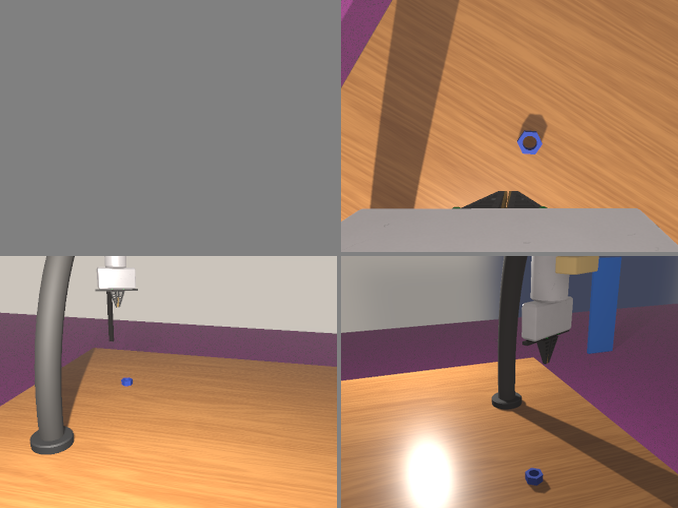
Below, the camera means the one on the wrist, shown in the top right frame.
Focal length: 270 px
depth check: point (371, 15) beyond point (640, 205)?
Yes.

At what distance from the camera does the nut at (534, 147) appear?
~15.4 inches.

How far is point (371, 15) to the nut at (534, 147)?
~39.5 inches.

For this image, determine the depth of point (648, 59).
~15.1 inches.

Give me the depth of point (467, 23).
~15.4 inches.

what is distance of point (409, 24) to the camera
~15.6 inches.

